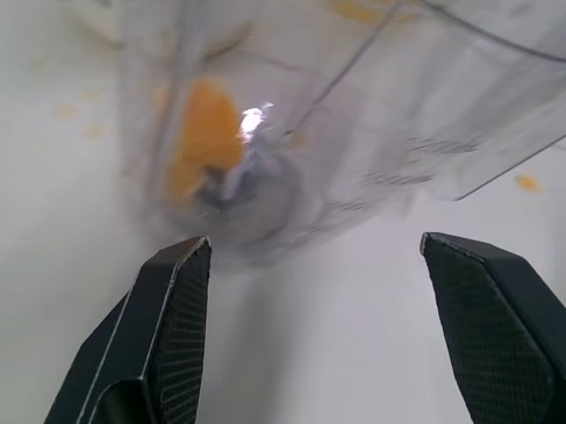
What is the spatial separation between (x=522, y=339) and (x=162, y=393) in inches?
2.00

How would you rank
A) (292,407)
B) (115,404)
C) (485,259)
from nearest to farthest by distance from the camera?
(115,404)
(485,259)
(292,407)

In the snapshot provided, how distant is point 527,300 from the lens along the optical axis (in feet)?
0.23

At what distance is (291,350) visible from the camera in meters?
0.20

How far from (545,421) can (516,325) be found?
1.3cm

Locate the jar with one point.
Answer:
[267,164]

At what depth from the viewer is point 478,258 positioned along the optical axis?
0.08 meters

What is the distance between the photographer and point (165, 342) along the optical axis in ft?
0.21

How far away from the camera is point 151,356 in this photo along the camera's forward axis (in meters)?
0.06

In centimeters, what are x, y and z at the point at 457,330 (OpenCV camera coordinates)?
(3.3, 2.3, 8.9)

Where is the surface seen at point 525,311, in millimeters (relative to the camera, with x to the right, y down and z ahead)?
(35, 14, 68)

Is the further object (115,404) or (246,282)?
(246,282)

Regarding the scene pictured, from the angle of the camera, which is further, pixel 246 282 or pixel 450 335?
pixel 246 282

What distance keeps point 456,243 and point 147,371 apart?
61mm

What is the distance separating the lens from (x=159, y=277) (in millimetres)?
73

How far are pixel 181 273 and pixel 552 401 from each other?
56 mm

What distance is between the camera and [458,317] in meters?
0.09

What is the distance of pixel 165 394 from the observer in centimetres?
6.3
